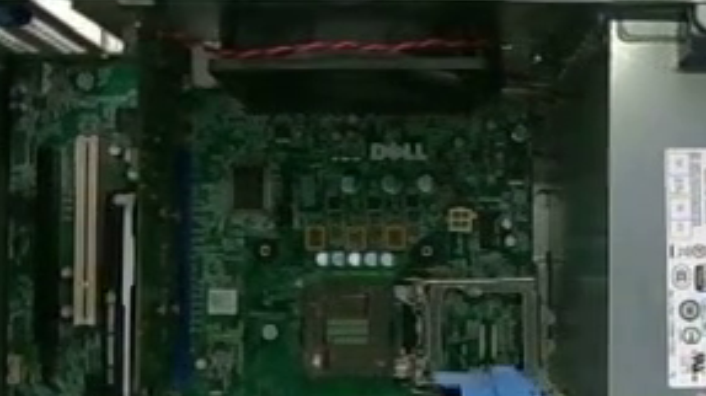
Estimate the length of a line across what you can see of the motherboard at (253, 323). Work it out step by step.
Actual size ≈ 24.6 cm
Edge pixels: (9, 318), (542, 330)
Apparent size = √((542 - 9)² + (330 - 318)²) = 533 px
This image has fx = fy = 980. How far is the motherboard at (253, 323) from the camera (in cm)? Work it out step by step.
Distance from the camera = focal length × actual size / apparent size = 980 × 24.6 / 533 = 45.2 cm
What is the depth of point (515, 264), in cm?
45.6
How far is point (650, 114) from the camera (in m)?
0.32
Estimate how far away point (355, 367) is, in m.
0.45
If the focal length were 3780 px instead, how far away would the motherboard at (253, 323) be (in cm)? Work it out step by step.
Distance from the camera = focal length × actual size / apparent size = 3780 × 24.6 / 533 = 174.5 cm
